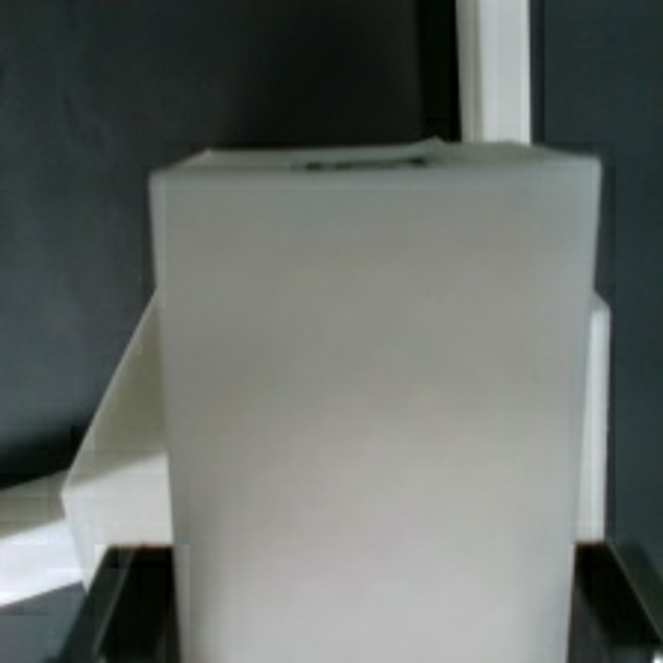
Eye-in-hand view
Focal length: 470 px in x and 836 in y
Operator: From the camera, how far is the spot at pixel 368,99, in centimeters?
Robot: Depth: 22.0 centimeters.
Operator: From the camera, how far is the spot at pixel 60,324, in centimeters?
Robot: Depth: 23.2 centimeters.
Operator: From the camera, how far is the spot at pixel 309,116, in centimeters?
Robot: Depth: 22.0 centimeters.
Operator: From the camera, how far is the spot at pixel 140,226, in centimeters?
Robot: Depth: 22.5 centimeters.
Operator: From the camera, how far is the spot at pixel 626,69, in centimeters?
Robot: Depth: 22.5 centimeters.
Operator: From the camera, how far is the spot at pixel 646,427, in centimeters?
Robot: Depth: 26.7 centimeters.
